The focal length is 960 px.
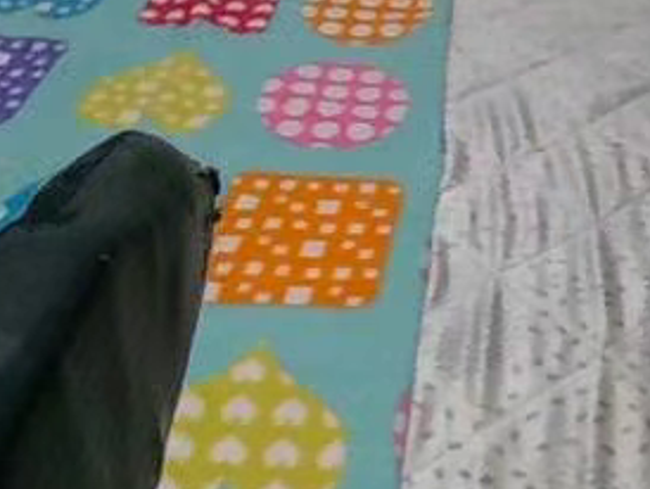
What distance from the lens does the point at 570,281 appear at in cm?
65.2

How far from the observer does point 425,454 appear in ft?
1.831

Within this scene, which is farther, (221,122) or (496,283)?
(221,122)

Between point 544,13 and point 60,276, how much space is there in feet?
3.011

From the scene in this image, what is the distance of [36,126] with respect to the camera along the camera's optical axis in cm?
81.8

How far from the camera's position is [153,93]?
2.771ft

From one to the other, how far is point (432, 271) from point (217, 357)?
155 millimetres

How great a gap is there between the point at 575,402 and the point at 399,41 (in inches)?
17.04

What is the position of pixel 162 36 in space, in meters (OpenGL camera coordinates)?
(-0.149, 0.193, -0.912)

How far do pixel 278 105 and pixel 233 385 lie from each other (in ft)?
0.985

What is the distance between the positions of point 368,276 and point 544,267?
0.122 metres

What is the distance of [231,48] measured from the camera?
89.4cm

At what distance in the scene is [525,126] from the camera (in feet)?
2.586

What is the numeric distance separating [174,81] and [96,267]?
2.628ft

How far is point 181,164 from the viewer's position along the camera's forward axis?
9.8 cm

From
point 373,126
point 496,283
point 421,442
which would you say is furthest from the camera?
point 373,126

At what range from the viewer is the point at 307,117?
80.9cm

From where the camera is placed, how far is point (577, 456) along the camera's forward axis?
548mm

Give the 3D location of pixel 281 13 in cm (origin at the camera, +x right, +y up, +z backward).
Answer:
(-4.2, 22.5, -93.8)

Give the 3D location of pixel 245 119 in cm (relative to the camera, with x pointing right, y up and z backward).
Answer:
(-6.4, 10.4, -81.3)

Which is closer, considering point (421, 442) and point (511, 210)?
point (421, 442)

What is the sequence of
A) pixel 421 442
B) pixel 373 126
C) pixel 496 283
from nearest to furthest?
1. pixel 421 442
2. pixel 496 283
3. pixel 373 126
